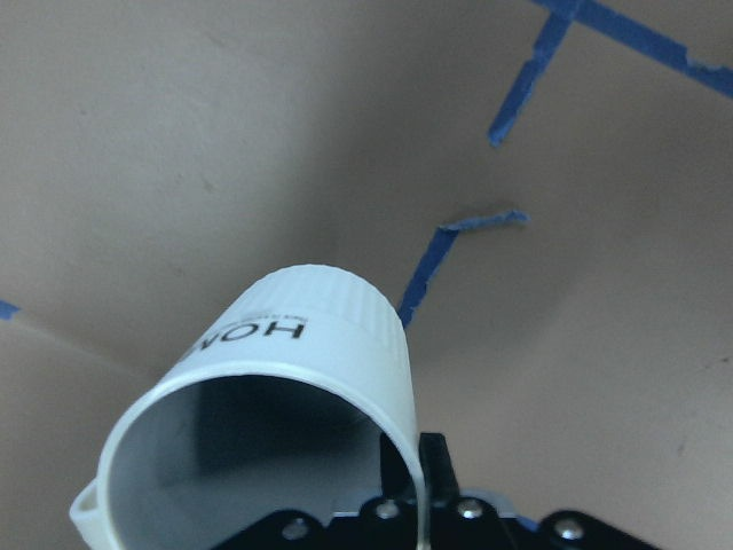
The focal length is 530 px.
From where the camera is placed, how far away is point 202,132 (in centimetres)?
24.0

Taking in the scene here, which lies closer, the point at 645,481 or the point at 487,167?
the point at 487,167

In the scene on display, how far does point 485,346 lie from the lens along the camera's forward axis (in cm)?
26.2

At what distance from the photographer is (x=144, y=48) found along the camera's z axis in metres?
0.231

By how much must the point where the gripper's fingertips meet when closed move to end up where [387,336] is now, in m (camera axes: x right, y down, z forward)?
(-0.007, -0.039, 0.006)

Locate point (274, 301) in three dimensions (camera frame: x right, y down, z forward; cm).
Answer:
(-2.9, 0.8, 15.7)

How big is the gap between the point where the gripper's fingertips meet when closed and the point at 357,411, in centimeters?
6.3

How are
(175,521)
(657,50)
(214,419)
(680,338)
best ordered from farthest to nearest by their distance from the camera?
(680,338) → (657,50) → (214,419) → (175,521)

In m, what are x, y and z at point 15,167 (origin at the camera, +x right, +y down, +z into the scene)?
(-0.168, -0.050, 0.249)

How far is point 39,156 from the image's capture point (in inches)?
9.71

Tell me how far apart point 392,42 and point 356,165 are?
0.054 metres

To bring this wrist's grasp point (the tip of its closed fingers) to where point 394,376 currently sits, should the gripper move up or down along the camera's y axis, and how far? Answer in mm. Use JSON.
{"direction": "up", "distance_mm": 30}

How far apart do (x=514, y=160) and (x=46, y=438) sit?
0.285 meters

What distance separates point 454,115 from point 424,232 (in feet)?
0.176

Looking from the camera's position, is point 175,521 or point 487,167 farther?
point 487,167

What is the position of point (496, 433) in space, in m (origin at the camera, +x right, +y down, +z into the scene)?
(0.065, 0.083, 0.275)

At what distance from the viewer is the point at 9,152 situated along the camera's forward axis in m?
0.247

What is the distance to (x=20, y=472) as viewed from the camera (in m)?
0.296

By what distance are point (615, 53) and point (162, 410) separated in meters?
0.221

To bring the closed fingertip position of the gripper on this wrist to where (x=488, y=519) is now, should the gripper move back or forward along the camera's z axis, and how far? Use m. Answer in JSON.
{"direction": "back", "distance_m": 0.050}

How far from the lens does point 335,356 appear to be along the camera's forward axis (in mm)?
131

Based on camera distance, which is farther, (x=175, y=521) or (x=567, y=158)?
(x=567, y=158)

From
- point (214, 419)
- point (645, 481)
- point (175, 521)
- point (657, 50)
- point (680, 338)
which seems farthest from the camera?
point (645, 481)

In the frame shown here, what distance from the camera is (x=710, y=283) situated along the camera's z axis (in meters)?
0.248

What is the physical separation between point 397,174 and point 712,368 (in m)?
0.182

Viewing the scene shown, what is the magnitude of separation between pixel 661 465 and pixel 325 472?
0.190 metres

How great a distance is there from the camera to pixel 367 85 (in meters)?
0.231
